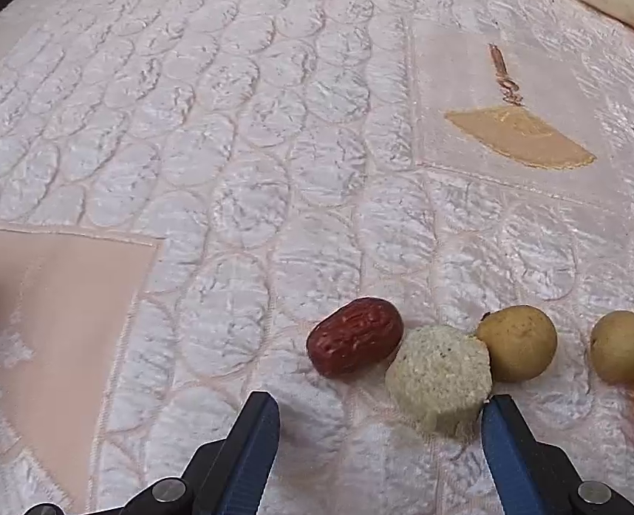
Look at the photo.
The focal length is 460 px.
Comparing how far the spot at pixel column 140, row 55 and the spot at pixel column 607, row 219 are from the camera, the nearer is the spot at pixel column 607, row 219.
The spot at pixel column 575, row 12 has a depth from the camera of 28.6 cm.
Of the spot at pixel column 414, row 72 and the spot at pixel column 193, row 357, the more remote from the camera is the spot at pixel column 414, row 72.
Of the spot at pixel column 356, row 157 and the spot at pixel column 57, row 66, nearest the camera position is the spot at pixel column 356, row 157.
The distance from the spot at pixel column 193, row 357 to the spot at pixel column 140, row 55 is 18.4 cm.
